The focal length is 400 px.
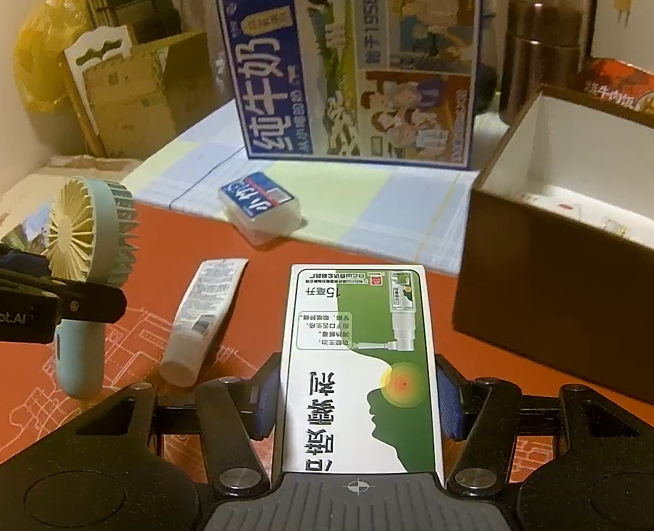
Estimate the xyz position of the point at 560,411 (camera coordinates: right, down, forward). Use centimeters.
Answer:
(5.2, 3.3, 7.5)

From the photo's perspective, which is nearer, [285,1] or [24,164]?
[285,1]

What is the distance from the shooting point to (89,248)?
6.56 inches

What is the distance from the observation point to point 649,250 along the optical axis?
0.150m

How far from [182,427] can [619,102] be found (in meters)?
0.619

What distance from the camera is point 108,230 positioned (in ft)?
0.560

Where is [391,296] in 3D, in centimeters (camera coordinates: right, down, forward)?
(2.2, 1.0, 13.5)

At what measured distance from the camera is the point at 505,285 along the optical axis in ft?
0.739

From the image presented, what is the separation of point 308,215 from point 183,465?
0.263 m

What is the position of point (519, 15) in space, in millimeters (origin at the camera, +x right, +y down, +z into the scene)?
(248, -334, 414)

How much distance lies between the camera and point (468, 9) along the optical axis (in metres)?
0.308

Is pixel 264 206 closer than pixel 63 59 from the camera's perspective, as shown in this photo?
Yes

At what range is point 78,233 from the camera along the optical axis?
6.68 inches

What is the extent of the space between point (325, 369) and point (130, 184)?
0.491 metres

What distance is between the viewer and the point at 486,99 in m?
0.542

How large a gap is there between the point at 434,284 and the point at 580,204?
20.6 centimetres

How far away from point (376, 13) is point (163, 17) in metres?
1.817

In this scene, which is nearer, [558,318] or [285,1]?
[558,318]

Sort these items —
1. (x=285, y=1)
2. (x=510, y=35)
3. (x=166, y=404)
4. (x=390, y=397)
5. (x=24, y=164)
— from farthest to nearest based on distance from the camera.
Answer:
(x=24, y=164) > (x=510, y=35) > (x=285, y=1) > (x=390, y=397) > (x=166, y=404)

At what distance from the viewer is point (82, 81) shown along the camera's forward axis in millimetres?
1138

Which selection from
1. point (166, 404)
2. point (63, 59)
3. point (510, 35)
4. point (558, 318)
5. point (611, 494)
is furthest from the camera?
point (63, 59)

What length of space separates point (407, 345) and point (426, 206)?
0.292m

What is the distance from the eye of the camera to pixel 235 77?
0.422 metres
